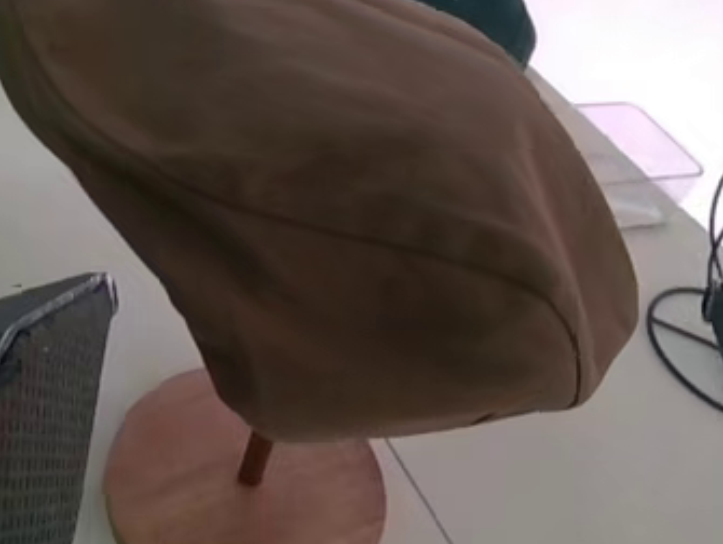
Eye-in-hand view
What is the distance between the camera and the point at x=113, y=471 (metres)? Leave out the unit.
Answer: 0.394
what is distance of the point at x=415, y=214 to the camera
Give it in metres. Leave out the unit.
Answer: 0.230
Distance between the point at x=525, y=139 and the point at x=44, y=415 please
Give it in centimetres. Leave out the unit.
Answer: 20.1
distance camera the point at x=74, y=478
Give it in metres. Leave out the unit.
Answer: 0.088
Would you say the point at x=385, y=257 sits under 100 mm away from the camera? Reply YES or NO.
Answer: NO
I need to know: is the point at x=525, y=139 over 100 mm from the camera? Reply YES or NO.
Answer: YES
